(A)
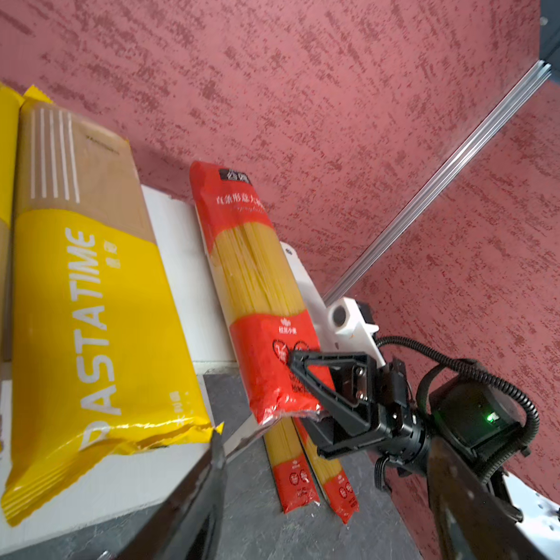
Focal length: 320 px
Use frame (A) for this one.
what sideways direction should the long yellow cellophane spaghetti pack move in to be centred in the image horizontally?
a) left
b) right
b
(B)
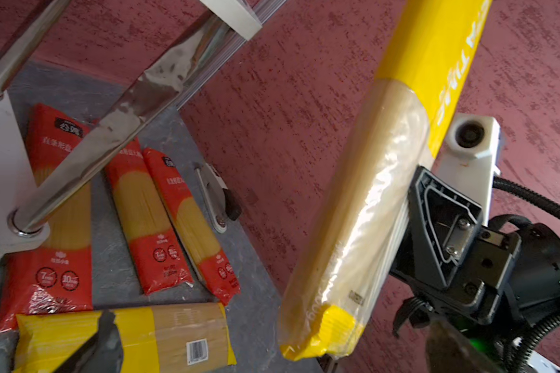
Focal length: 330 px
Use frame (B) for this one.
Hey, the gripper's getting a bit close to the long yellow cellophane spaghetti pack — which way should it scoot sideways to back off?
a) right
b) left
b
